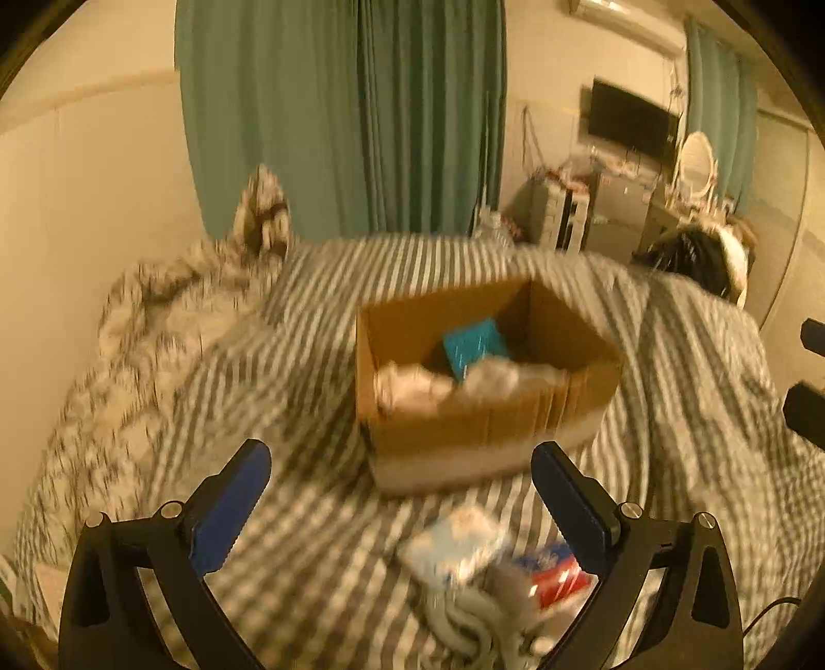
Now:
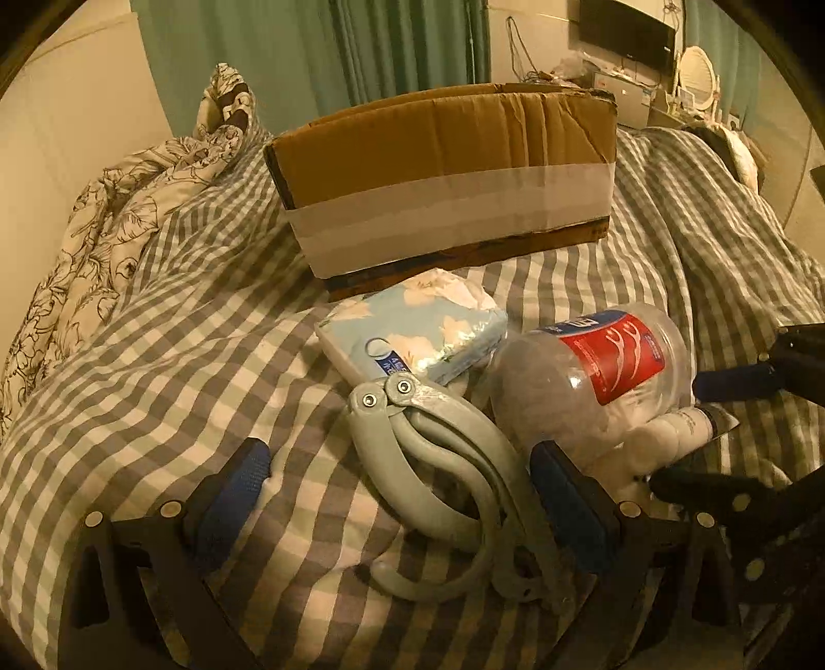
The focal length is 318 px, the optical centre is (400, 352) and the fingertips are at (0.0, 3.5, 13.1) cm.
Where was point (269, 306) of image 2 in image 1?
[336, 495]
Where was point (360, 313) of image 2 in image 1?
[425, 540]
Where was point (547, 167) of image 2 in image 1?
[558, 426]
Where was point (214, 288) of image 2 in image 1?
[285, 471]
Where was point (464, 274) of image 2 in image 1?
[485, 500]
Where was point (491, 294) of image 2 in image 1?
[500, 513]
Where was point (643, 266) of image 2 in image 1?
[616, 461]
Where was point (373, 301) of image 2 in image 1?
[432, 531]
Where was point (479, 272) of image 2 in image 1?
[495, 496]
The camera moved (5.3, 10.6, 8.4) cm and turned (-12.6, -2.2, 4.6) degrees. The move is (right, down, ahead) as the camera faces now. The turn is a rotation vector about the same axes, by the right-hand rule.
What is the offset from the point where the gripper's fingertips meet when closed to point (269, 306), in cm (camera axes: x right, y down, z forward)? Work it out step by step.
Match in image 1: (336, 495)
Lens distortion: too large to triangulate
Estimated depth ~ 20.9 cm
Right of the camera ~ -9.2 cm
Down from the camera ~ -3.2 cm
Offset = (right, down, depth) - fingertips = (-9.2, -3.2, 20.9) - (0.0, 3.5, 13.1) = (-9.2, -6.7, 7.8) cm
Would closing now pinch that exact spot? no
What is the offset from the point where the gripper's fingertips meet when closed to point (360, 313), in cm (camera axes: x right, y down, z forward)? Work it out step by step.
Match in image 1: (425, 540)
Lens distortion: too large to triangulate
Estimated depth ~ 13.3 cm
Right of the camera = (x - centre x) * depth / focal length = (360 - 400) * 13.3 / 318 = -1.7 cm
Down from the camera = (y - centre y) * depth / focal length = (313 - 352) * 13.3 / 318 = -1.6 cm
Offset = (right, down, depth) - fingertips = (-1.7, -1.6, 13.3) - (0.0, 3.5, 13.1) = (-1.7, -5.1, 0.2) cm
Would closing now pinch that exact spot? no
